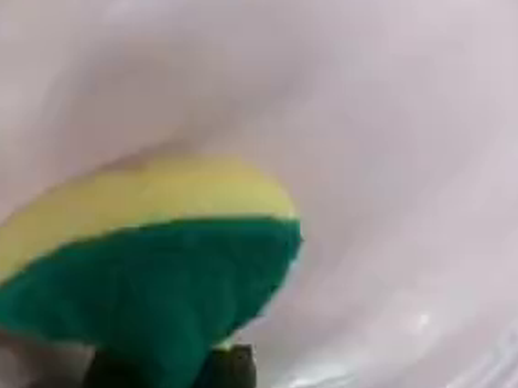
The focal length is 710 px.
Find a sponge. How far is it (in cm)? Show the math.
Location: (149, 264)
Endpoints: (33, 201), (259, 310)
Size in the image = sqrt((259 - 33)^2 + (310 - 201)^2) = 251 px
Real size: about 5.3 cm
Depth = focal length * real size / size in the image = 710 * 5.3 / 251 = 15.0 cm
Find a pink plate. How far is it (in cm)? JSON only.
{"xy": [414, 81], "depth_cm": 16.5}
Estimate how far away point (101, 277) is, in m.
0.142
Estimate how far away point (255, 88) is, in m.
0.159
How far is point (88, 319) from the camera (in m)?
0.141
